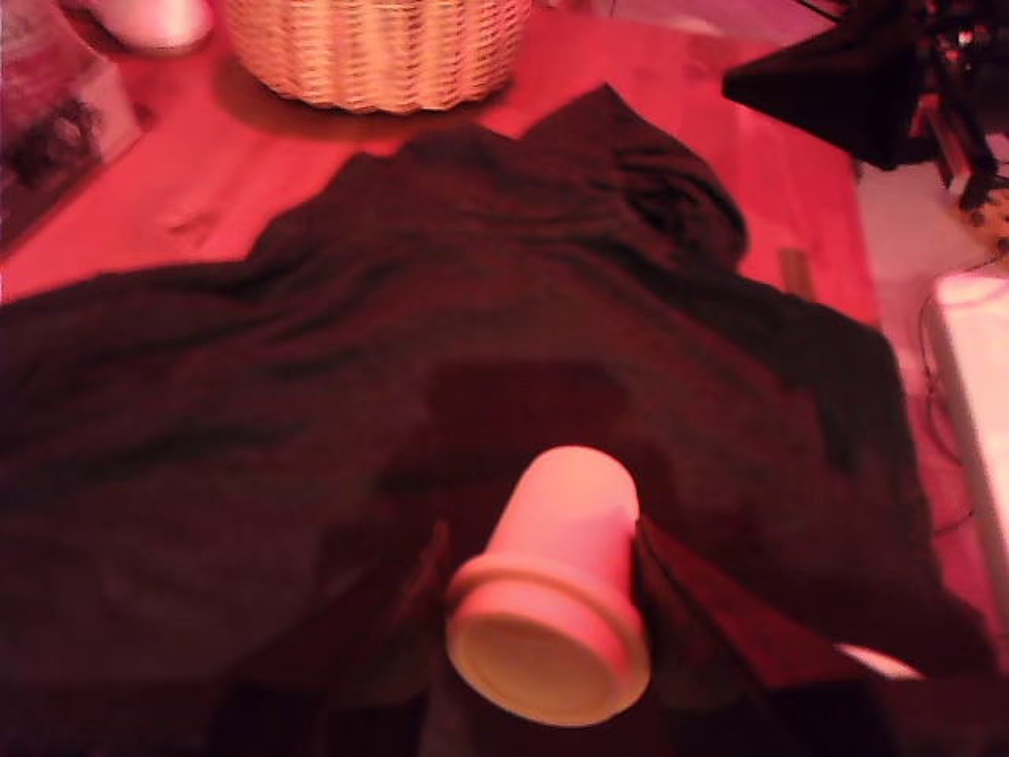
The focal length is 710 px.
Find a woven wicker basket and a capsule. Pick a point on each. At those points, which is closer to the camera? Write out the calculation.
Woven wicker basket: at (379, 48), depth: about 47.5 cm
Capsule: at (557, 587), depth: about 10.6 cm
Compare the depths: 10.6 < 47.5
Closer: capsule
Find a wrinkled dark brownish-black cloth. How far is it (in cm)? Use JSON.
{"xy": [317, 409], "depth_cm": 33.6}
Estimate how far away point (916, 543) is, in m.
0.325
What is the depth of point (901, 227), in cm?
49.3
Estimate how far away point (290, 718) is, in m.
0.065
